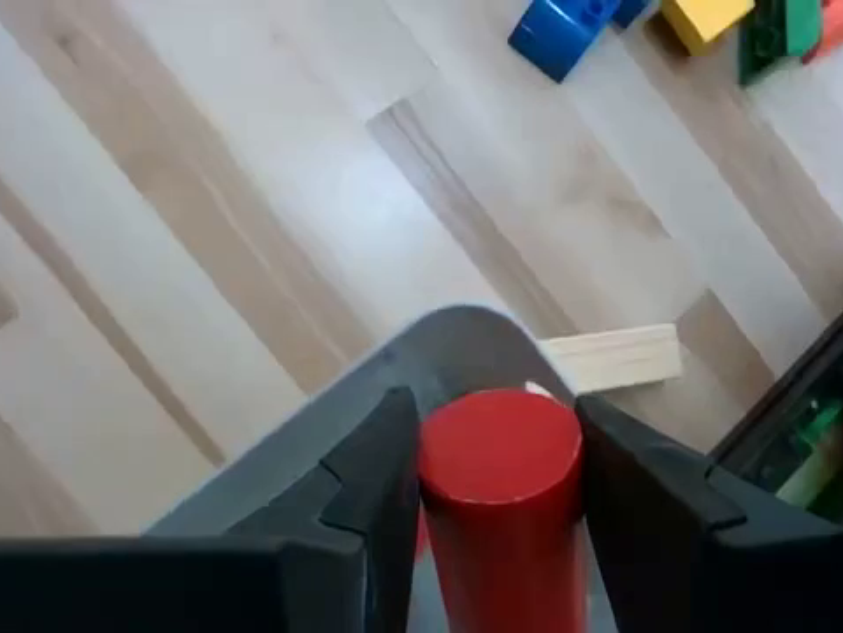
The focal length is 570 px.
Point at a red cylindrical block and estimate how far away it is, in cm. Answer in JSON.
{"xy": [501, 436], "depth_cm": 9.8}
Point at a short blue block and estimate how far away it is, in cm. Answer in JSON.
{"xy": [555, 32], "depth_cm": 25.2}
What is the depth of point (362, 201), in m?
0.241
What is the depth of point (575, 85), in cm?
26.7
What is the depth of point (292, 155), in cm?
23.6
